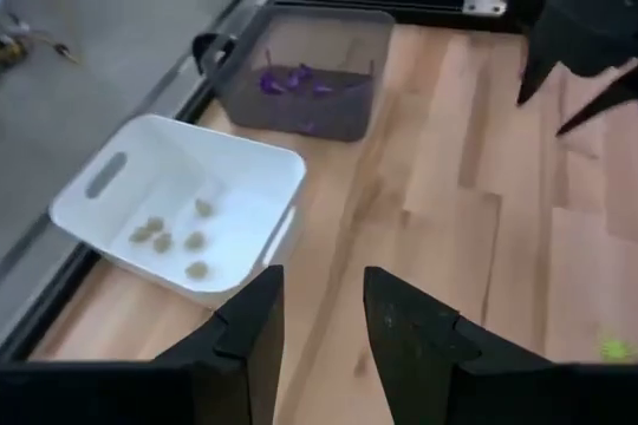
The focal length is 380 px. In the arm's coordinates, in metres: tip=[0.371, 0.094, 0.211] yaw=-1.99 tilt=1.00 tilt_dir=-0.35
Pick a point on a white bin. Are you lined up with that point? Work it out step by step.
White bin: at (180, 211)
Spot straight below the gripper: (339, 418)
Error right in the picture ≈ -0.150 m
Error up in the picture ≈ 0.194 m
Picture right, in the arm's axes = (cos(yaw), sin(yaw)) = (cos(-1.99), sin(-1.99)) = (-0.407, -0.913)
Picture up, in the arm's axes = (-sin(yaw), cos(yaw)) = (0.913, -0.407)
Move = error right · picture right + error up · picture up = -0.150 · (-0.407, -0.913) + 0.194 · (0.913, -0.407) = (0.238, 0.058) m
Goal = tip + move = (0.371, 0.094) + (0.238, 0.058) = (0.609, 0.152) m
Distance to move = √(0.238² + 0.058²) = 0.245 m
Lined up (within 0.02 m)? 0.245 ≥ 0.02, so no
